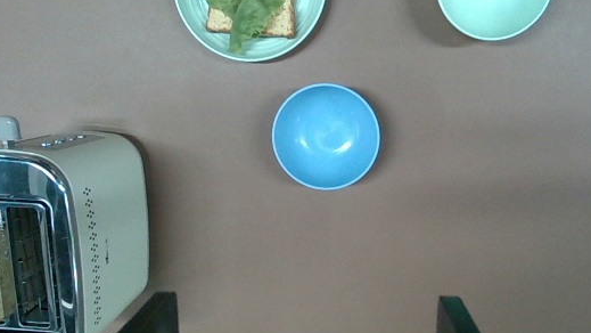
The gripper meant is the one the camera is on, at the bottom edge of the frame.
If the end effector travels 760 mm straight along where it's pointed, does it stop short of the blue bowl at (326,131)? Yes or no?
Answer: No.
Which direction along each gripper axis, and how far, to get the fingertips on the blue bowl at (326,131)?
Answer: 4 mm left; 53 mm up; 441 mm forward.
